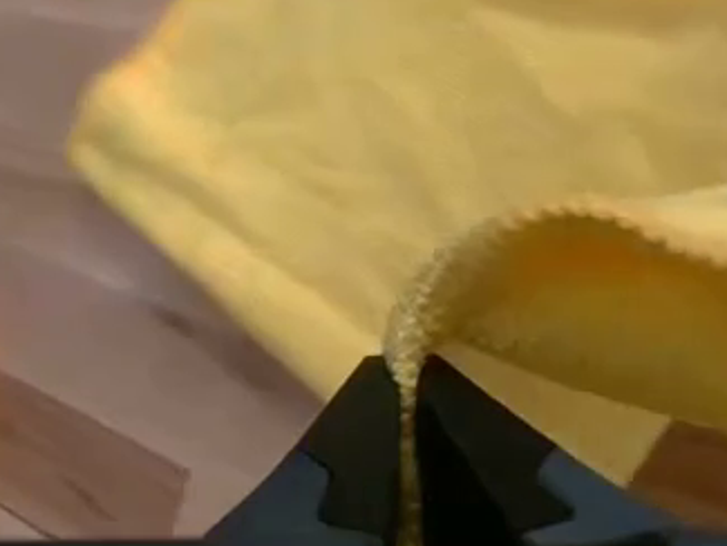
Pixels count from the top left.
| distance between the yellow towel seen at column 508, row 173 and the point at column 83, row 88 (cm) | 17.1 |
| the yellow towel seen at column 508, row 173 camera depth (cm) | 19.2 |
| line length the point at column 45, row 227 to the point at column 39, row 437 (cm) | 7.7 |
